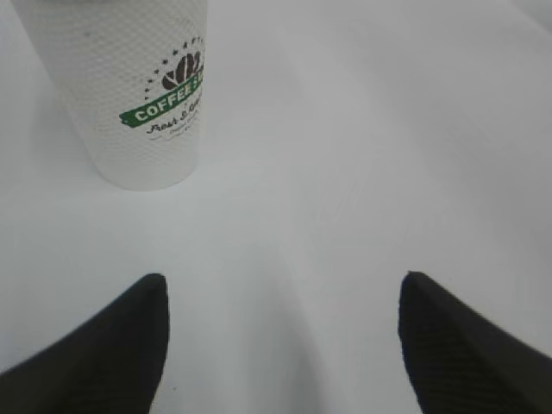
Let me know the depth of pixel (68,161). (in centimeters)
I'd estimate 23.9 cm.

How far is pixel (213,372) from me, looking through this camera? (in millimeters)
Around 173 mm.

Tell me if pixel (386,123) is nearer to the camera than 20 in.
Yep

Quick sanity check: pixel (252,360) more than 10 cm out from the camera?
Yep

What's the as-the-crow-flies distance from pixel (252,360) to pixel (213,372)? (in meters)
I get 0.016 m.

